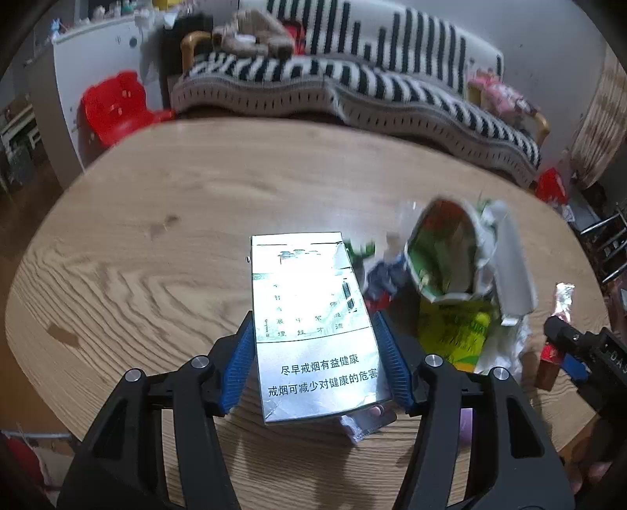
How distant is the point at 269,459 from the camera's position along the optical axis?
116 millimetres

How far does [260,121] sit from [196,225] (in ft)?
0.904

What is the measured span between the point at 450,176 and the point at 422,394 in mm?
401

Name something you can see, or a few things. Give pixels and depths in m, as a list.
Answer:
- silver pack (314, 314): 0.113 m
- table (157, 235): 0.216 m
- striped sofa (353, 86): 0.670 m

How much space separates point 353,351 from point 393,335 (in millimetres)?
21

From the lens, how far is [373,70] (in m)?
0.798

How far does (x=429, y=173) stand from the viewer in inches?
13.70

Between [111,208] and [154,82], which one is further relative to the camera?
[154,82]

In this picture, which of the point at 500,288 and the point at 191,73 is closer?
the point at 500,288

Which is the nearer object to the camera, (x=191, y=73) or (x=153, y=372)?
(x=153, y=372)

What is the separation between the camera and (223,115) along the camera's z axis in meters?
0.758

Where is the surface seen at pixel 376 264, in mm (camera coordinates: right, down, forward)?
(49, 8, 185)

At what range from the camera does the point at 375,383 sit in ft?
0.302

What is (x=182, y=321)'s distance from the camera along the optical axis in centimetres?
16.8

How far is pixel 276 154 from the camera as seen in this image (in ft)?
1.060

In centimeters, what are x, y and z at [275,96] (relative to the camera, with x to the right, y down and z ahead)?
(-13.4, -54.5, 70.0)

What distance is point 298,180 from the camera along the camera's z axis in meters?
0.290

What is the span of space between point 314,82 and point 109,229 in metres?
0.750
